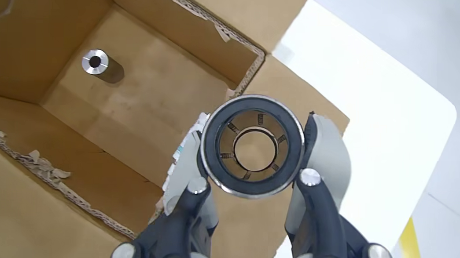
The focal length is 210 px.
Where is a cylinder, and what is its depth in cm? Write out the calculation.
Pixel: (97, 63)
Endpoints: (96, 76), (110, 57)
Apparent size = sqrt((110 - 96)^2 + (76 - 57)^2) = 24 px
Physical size: about 3.4 cm
Distance from the camera = focal length * physical size / apparent size = 210 * 3.4 / 24 = 29.8 cm
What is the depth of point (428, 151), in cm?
39.9
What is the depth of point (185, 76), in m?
0.359
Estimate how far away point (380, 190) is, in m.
0.385
